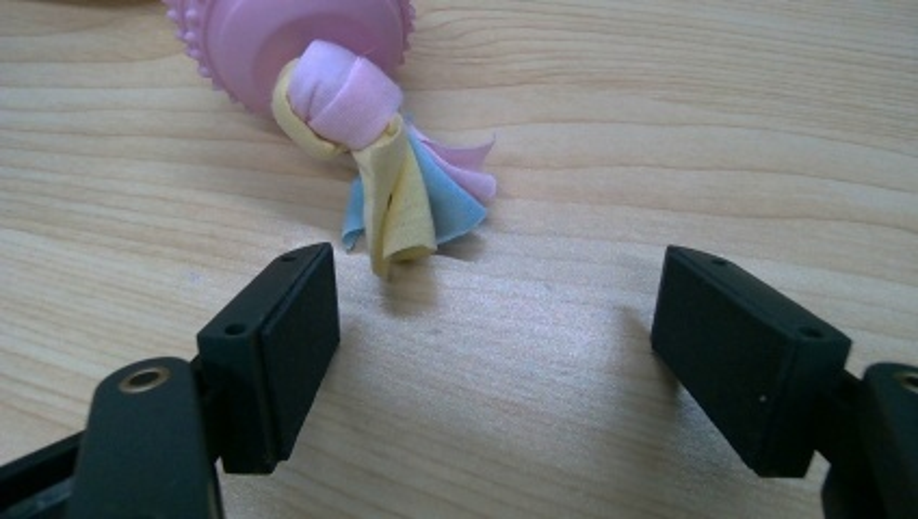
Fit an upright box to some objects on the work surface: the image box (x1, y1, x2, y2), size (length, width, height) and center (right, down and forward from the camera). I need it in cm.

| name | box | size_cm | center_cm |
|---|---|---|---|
| pastel fabric tassel | [271, 41, 496, 277] | [4.0, 3.7, 3.6] | [-1.3, -2.3, 10.5] |

